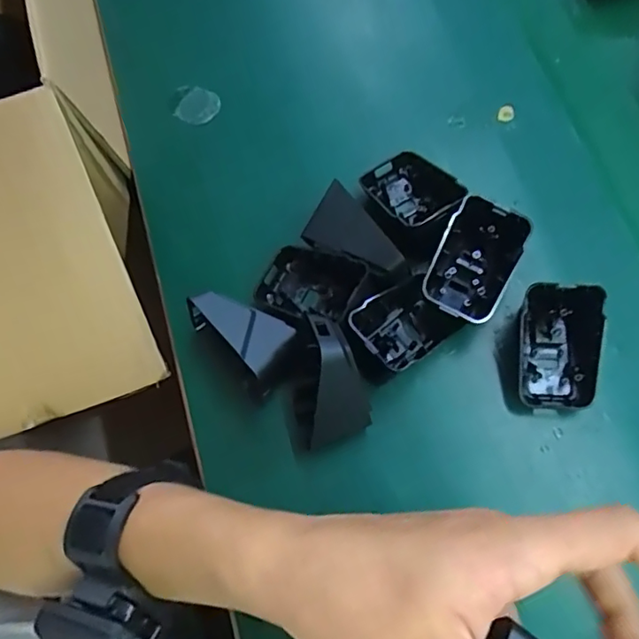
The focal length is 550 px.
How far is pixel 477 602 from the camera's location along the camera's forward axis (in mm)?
168

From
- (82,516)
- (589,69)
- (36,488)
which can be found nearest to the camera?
(82,516)

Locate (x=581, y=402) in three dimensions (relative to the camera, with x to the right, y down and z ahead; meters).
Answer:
(0.147, 0.046, 0.301)

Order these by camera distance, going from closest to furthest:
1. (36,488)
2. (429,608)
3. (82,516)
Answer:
(429,608)
(82,516)
(36,488)

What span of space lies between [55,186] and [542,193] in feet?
1.042

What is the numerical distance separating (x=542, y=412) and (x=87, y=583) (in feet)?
0.850

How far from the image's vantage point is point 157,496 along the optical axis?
0.798 ft

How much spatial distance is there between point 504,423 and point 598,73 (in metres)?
0.270

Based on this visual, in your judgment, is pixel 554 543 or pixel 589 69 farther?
pixel 589 69

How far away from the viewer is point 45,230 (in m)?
0.387

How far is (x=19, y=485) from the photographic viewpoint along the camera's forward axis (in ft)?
0.981

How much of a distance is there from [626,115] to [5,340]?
0.482 metres

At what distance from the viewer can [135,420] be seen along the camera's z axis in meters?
0.354

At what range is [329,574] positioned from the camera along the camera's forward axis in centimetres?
18.0

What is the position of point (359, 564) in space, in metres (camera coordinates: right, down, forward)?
(0.014, 0.082, 0.180)

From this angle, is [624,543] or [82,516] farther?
[82,516]

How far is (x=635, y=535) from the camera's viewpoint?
16.9cm

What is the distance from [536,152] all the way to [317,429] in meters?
0.240

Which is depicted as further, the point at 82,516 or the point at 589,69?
the point at 589,69

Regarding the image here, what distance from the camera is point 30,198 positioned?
0.366 metres

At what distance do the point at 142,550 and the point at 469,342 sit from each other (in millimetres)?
216

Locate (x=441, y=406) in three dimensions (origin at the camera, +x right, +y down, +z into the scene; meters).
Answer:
(0.074, 0.053, 0.328)

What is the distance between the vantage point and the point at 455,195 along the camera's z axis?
318 millimetres
